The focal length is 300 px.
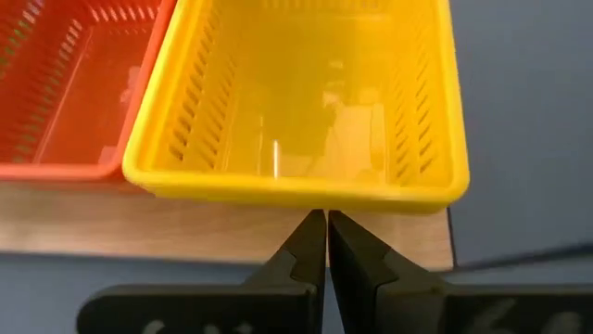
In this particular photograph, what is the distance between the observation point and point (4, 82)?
205 mm

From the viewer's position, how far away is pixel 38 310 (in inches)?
8.41

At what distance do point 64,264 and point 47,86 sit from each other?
13.7cm

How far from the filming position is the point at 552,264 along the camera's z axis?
19.5 centimetres

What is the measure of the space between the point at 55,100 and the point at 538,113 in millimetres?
379

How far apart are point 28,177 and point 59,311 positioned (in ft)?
0.388

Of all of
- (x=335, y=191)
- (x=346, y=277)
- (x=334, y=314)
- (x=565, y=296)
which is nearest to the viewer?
(x=565, y=296)

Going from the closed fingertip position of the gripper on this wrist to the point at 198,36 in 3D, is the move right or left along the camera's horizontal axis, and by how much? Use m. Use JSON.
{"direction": "left", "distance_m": 0.068}

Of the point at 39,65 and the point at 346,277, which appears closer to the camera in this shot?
the point at 346,277

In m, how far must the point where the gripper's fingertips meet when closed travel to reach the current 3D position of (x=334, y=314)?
0.109

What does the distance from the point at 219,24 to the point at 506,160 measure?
0.742 ft

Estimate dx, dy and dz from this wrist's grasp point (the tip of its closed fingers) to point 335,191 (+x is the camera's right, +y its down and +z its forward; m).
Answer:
(0.004, -0.010, 0.010)

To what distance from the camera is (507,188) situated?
0.706 ft

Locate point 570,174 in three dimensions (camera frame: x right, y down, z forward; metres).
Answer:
(0.196, 0.004, 0.214)

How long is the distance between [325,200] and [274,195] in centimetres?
2.2

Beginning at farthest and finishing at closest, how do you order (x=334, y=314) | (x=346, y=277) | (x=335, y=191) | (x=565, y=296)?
1. (x=334, y=314)
2. (x=335, y=191)
3. (x=346, y=277)
4. (x=565, y=296)

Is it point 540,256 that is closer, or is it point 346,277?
point 346,277

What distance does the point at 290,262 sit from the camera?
66 millimetres

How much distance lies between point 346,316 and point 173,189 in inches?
3.49

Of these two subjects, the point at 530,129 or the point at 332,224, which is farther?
the point at 530,129

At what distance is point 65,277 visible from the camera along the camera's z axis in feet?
0.713

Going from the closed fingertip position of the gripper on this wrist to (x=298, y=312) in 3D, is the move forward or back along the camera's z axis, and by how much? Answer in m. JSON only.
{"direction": "back", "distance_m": 0.074}

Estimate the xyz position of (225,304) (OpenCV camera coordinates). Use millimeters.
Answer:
(-9, 16, 35)

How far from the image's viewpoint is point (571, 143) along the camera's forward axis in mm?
221

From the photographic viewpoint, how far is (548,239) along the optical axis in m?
0.200

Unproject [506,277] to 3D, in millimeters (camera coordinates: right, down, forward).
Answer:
(136, 71, 195)

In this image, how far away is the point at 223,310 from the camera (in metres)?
0.035
